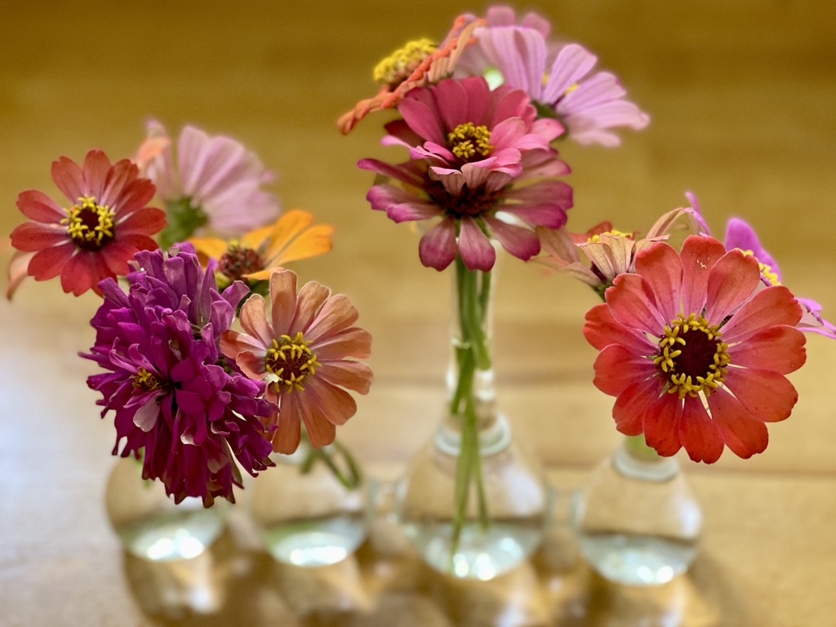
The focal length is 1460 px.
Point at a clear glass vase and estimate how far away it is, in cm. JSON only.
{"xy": [473, 461], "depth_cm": 47.7}
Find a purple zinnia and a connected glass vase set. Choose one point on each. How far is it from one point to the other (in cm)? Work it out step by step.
Purple zinnia: at (177, 380), depth: about 37.7 cm
Connected glass vase set: at (440, 490), depth: about 49.3 cm
Offset in the image plane: about 8.2 cm
Depth offset = 49.3 - 37.7 = 11.6 cm
Total distance = sqrt(offset in the image plane^2 + depth offset^2) = sqrt(8.2^2 + 11.6^2) = 14.2 cm
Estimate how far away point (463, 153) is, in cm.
40.3
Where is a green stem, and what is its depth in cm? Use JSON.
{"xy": [464, 390], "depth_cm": 46.8}
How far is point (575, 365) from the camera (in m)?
0.60
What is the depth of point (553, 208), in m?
0.41
